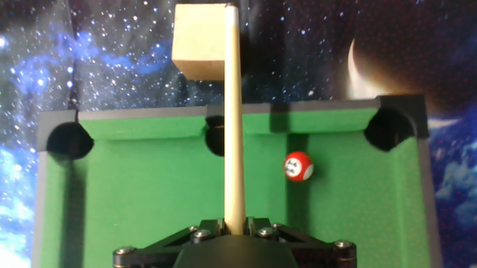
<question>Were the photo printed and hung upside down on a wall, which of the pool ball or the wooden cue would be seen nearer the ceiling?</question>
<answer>the wooden cue</answer>
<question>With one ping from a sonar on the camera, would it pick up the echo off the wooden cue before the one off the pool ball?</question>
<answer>yes</answer>
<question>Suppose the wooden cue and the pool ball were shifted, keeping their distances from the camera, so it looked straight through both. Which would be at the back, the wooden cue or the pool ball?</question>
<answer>the pool ball</answer>
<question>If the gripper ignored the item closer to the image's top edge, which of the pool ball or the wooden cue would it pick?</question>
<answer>the wooden cue</answer>
